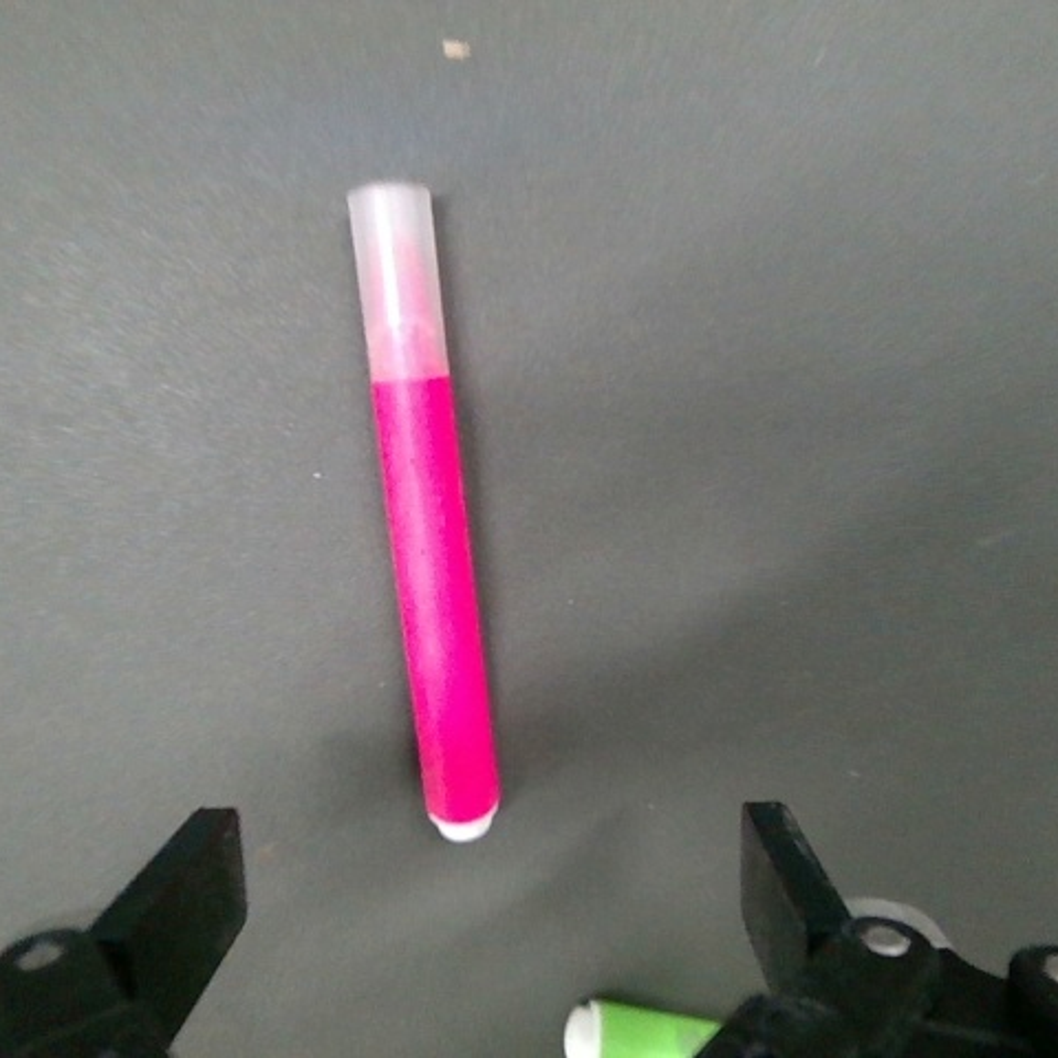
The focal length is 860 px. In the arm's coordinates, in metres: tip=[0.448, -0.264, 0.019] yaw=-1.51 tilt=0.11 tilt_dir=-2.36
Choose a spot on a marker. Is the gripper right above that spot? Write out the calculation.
Marker: pixel (433, 591)
Spot straight below the gripper: (494, 817)
Gap right in the picture: about -0.011 m
Gap up in the picture: about 0.050 m
Picture right, in the arm's axes = (cos(yaw), sin(yaw)) = (cos(-1.51), sin(-1.51)) = (0.061, -0.998)
Picture up, in the arm's axes = (-sin(yaw), cos(yaw)) = (0.998, 0.061)
Move = gap right * picture right + gap up * picture up = -0.011 * (0.061, -0.998) + 0.050 * (0.998, 0.061) = (0.049, 0.014) m
Goal = tip + move = (0.448, -0.264) + (0.049, 0.014) = (0.497, -0.250) m
Length of the move = sqrt(0.049^2 + 0.014^2) = 0.051 m
Lined up (within 0.02 m)? 0.051 >= 0.02, so no
